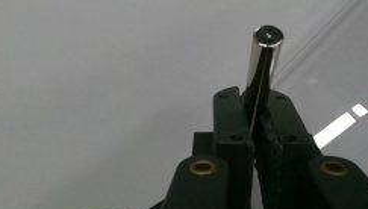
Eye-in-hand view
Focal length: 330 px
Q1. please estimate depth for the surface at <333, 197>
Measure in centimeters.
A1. 6.1 cm

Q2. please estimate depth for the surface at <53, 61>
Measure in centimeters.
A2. 16.2 cm

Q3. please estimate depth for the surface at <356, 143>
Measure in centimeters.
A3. 12.6 cm

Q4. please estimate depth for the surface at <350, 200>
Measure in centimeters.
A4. 5.9 cm

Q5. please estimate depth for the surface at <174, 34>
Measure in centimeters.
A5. 16.5 cm

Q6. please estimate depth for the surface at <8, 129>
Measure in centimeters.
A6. 14.4 cm

